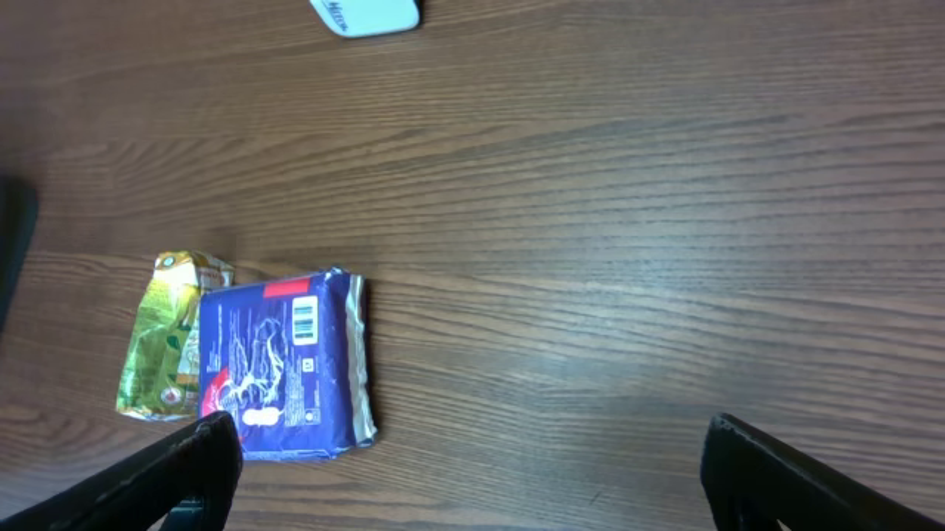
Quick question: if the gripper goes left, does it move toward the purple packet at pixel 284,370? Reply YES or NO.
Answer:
YES
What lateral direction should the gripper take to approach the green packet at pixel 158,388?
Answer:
left
